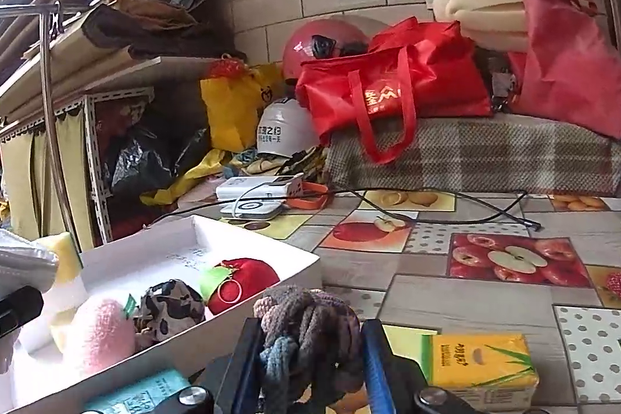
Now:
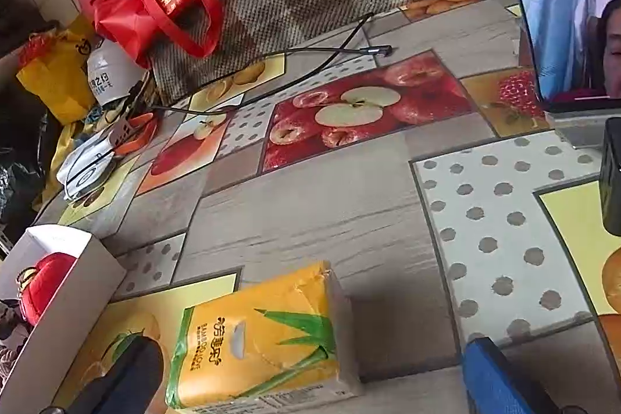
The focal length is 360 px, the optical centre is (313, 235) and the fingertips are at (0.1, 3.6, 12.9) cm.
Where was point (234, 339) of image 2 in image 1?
[474, 355]
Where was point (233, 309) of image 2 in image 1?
[468, 342]
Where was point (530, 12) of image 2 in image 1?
out of view
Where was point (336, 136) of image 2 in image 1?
[505, 273]
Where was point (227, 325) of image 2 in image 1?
[467, 348]
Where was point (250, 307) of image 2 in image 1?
[481, 343]
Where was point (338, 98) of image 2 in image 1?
[503, 248]
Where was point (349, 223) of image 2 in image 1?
[513, 326]
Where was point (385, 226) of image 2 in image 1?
[536, 334]
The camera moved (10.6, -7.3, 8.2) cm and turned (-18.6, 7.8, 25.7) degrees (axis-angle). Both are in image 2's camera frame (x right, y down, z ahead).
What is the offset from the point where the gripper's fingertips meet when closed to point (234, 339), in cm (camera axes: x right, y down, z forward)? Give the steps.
Match in image 1: (474, 355)
Lens distortion: too large to triangulate
Depth ~ 12.8 cm
Right of the camera = (x - centre x) * depth / focal length = (234 - 313) * 12.8 / 360 = -2.8 cm
Down from the camera = (y - centre y) * depth / focal length = (339 - 235) * 12.8 / 360 = 3.7 cm
Offset = (right, down, depth) - fingertips = (-2.8, 3.7, 12.8) - (0.1, 3.6, 12.9) = (-2.9, 0.1, -0.1) cm
Would the fingertips close on that exact spot? maybe
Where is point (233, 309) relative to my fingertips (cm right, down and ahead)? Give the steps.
Match in image 1: (468, 342)
Lens distortion: too large to triangulate
Depth ~ 14.0 cm
Right of the camera ~ -3.2 cm
Down from the camera ~ 3.0 cm
Offset = (right, down, depth) - fingertips = (-3.2, 3.0, 14.0) - (0.1, 3.6, 12.9) = (-3.3, -0.6, 1.1) cm
Would the fingertips close on that exact spot? maybe
